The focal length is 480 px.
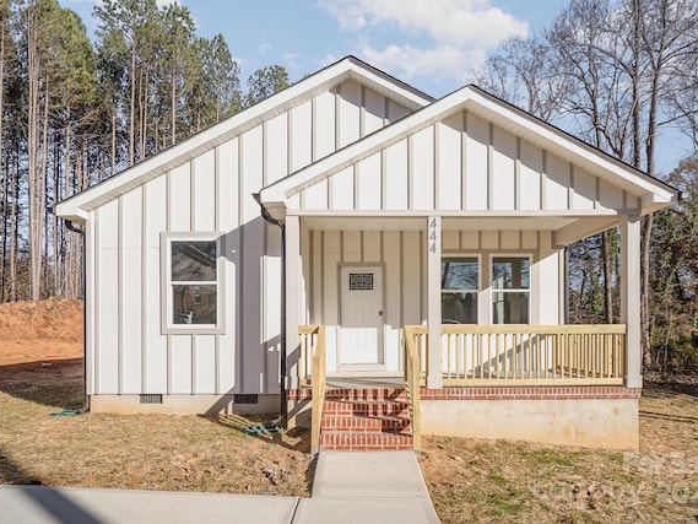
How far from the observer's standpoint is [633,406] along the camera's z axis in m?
6.61

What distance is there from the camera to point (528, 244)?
8.94 meters

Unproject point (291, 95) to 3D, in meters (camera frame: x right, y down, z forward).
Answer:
(-0.98, -2.86, 8.17)

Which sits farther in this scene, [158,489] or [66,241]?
[66,241]

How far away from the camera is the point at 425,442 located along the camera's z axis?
6328 mm

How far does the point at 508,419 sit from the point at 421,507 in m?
2.82

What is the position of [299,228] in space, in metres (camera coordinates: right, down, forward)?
(-0.73, -0.49, 7.08)

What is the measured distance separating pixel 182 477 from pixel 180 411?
2.97m

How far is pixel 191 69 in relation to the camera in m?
24.0

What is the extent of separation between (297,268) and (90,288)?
3.82m

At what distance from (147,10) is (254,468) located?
927 inches

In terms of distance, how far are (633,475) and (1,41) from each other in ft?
89.5

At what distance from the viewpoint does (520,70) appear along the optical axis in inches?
737

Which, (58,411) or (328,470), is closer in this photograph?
(328,470)

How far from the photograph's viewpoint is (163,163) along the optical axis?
7.85 metres

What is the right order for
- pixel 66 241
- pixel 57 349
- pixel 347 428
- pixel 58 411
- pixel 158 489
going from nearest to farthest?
1. pixel 158 489
2. pixel 347 428
3. pixel 58 411
4. pixel 57 349
5. pixel 66 241

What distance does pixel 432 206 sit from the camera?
21.9 ft

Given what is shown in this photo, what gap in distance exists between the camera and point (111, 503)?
431 centimetres

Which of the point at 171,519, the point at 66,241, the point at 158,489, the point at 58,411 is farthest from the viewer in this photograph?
the point at 66,241

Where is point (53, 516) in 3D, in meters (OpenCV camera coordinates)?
(-2.49, 2.14, 4.06)

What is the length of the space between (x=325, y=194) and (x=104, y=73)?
2336 cm

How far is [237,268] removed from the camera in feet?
26.2

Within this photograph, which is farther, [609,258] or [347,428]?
[609,258]
